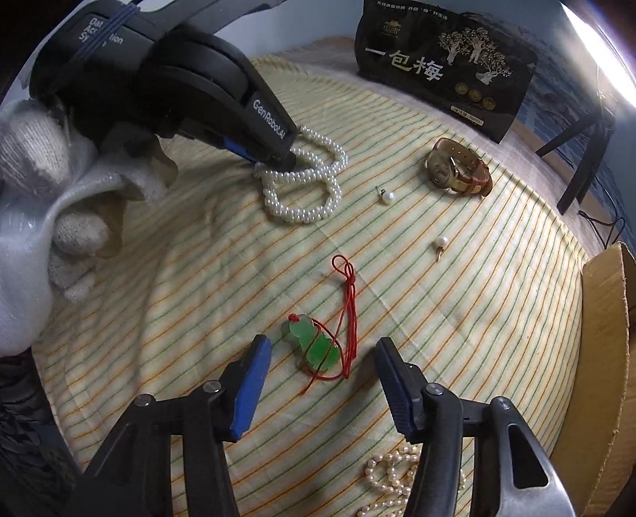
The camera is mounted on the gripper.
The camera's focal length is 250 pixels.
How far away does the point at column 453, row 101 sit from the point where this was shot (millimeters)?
218 millimetres
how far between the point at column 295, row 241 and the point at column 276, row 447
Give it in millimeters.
116 millimetres
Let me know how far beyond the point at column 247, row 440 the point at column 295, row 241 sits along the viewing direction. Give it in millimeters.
45 millimetres
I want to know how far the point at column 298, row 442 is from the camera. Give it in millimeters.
100 millimetres
